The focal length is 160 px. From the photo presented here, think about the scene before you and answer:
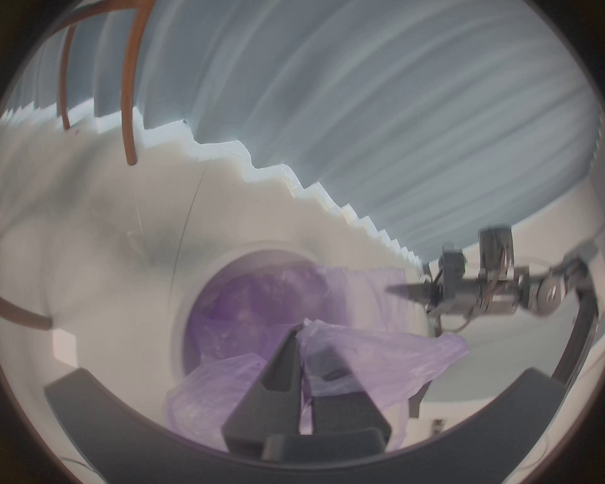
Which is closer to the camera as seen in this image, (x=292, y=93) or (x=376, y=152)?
(x=292, y=93)

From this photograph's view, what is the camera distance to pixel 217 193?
16.70 inches

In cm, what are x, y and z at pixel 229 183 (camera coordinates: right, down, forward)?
(-22.3, -17.9, 45.9)

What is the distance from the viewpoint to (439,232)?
100.0 cm

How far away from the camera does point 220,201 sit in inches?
16.59

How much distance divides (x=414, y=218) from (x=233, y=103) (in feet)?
3.51

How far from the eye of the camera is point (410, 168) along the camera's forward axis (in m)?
0.58

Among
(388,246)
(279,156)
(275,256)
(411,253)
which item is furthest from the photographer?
(411,253)

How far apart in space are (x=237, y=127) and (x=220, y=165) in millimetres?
134

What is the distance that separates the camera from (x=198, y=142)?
0.39 meters

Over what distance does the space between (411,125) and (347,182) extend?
34.3 cm

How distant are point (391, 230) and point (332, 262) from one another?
64.6 centimetres

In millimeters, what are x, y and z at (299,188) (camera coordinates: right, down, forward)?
(-12, -228, 674)

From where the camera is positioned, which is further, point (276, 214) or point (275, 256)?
point (276, 214)

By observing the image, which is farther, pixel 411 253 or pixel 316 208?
pixel 411 253

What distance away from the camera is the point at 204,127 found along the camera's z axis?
0.35 metres

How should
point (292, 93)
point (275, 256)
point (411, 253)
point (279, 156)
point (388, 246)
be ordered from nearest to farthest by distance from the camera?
point (275, 256) → point (292, 93) → point (279, 156) → point (388, 246) → point (411, 253)

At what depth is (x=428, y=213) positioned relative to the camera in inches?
32.85

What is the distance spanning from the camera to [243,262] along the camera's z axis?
0.570 feet

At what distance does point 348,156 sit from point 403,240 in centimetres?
92.2

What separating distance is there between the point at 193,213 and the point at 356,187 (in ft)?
2.02

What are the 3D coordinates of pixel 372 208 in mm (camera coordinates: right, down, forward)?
(369, -178, 804)

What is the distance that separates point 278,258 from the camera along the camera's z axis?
201 mm
